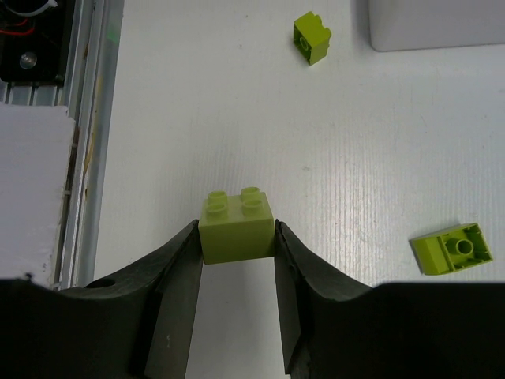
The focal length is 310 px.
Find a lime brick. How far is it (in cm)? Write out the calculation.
Position in the image: (235, 225)
Endpoints: (199, 229), (273, 220)
Span in pixels = √((273 - 199)² + (229 - 220)²) = 75 px
Physical span ≈ 3.0 cm
Depth = focal length × physical span / span in pixels = 310 × 3.0 / 75 = 12.4 cm
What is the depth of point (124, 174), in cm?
31.1
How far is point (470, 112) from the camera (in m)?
0.281
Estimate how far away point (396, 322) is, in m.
0.032
